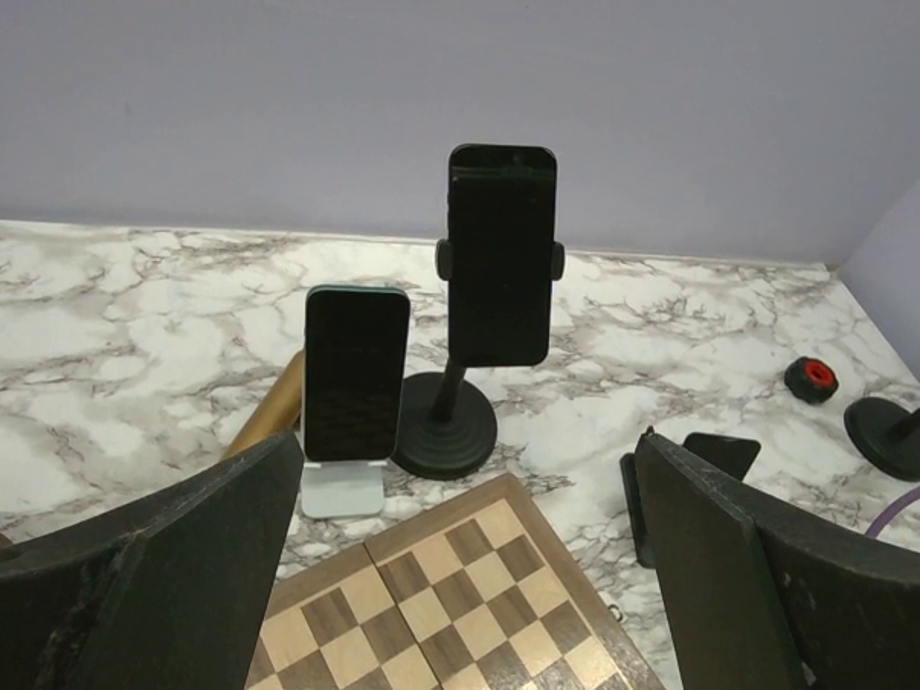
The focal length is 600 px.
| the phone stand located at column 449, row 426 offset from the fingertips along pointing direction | 23.2 cm. |
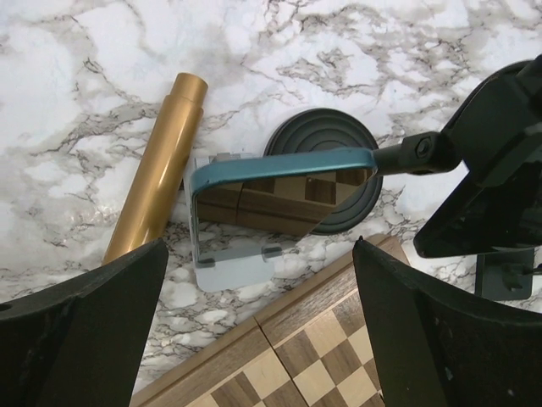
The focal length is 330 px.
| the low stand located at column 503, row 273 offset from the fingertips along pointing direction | 9.0 cm. |
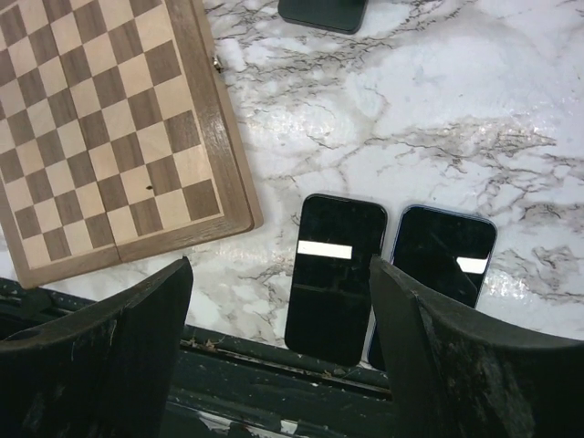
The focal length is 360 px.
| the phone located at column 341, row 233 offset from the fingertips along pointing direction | 10.4 cm. |
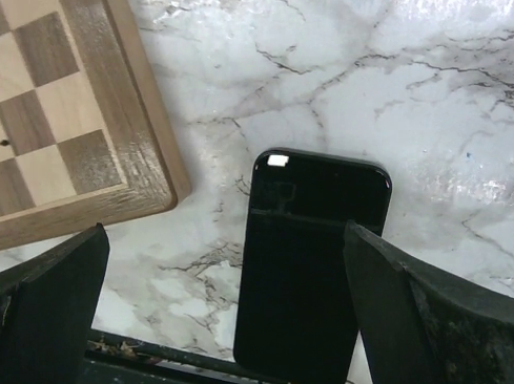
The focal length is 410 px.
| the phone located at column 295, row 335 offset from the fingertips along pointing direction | 0.7 cm. |
